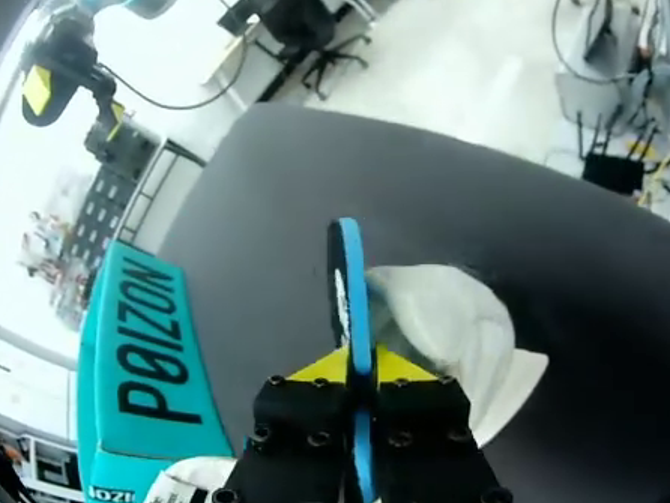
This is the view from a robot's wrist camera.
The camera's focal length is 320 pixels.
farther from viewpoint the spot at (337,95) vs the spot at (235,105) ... the spot at (235,105)
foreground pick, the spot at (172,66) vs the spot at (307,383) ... the spot at (307,383)
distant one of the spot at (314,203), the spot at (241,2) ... the spot at (241,2)
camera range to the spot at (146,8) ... 0.3 meters
